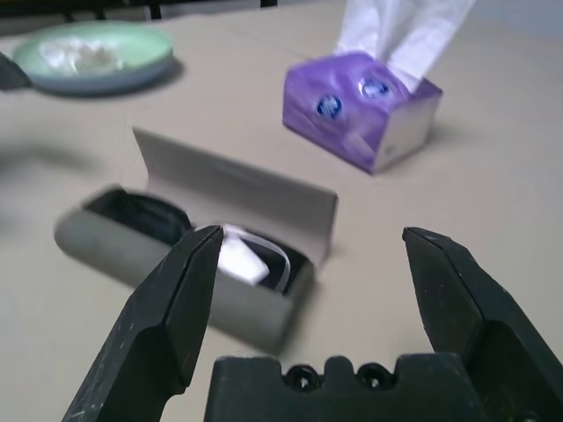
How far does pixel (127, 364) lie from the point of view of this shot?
6.9 centimetres or so.
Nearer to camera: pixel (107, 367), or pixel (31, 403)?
Should be pixel (107, 367).
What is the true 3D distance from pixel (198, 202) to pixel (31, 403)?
My estimate is 15.5 centimetres.
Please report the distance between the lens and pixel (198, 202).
About 26.9 centimetres from the camera.
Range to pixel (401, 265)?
It's about 23.7 centimetres away.
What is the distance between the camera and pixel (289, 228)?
Somewhere near 25.1 centimetres.
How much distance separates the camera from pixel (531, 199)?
Approximately 30.8 centimetres.
